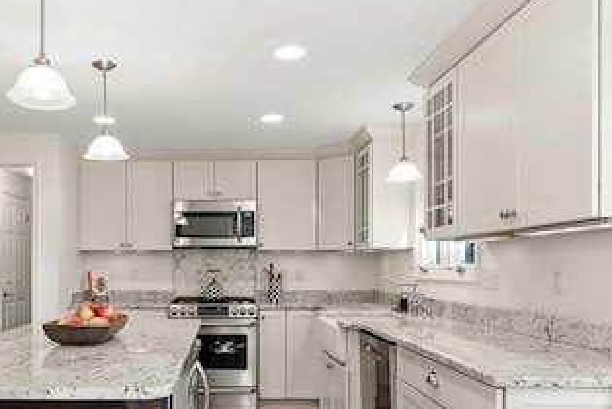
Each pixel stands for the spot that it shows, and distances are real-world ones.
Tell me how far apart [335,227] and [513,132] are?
118 inches

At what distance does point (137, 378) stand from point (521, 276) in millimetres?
2078

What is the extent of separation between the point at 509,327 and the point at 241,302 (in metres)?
2.58

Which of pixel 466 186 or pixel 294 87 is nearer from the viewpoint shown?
pixel 466 186

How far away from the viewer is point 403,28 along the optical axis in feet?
9.25

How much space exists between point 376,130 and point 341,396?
2.02 m

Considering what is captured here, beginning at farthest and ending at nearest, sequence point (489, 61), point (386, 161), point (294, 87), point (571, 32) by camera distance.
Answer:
point (386, 161)
point (294, 87)
point (489, 61)
point (571, 32)

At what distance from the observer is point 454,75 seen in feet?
9.80

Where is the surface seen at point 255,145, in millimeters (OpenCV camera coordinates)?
(-474, -503, 5221)

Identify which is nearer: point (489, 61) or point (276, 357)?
point (489, 61)

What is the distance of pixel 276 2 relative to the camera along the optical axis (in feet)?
8.11

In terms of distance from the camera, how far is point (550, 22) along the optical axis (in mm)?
2215

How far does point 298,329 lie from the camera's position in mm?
5075

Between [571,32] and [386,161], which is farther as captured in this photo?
[386,161]

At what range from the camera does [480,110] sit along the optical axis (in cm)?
272

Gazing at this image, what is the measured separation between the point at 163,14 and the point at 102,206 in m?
3.02

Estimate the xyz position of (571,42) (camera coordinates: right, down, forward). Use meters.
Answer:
(0.81, -0.50, 2.10)

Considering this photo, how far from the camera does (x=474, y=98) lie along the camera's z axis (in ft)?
9.11

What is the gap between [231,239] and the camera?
5173mm

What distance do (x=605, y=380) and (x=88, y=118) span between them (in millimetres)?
3483

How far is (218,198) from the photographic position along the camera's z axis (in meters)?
5.25

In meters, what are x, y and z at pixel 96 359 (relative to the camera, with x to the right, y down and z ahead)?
(-0.69, 0.51, 1.84)

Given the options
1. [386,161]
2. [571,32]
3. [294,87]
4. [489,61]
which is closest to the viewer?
[571,32]
